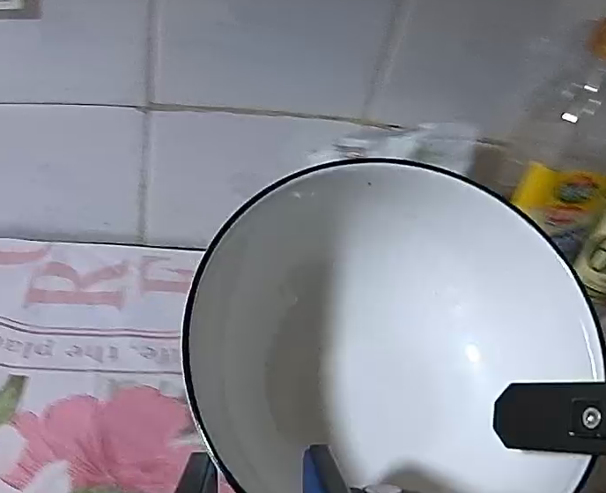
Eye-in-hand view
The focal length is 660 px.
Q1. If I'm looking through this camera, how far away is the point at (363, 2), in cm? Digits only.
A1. 39.1

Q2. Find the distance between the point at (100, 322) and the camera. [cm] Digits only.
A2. 45.6

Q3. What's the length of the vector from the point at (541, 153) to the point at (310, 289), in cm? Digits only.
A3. 30.1

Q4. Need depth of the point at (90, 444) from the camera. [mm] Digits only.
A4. 391

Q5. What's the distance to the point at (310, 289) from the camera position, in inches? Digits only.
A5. 7.6

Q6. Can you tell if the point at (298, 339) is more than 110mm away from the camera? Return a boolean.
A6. true

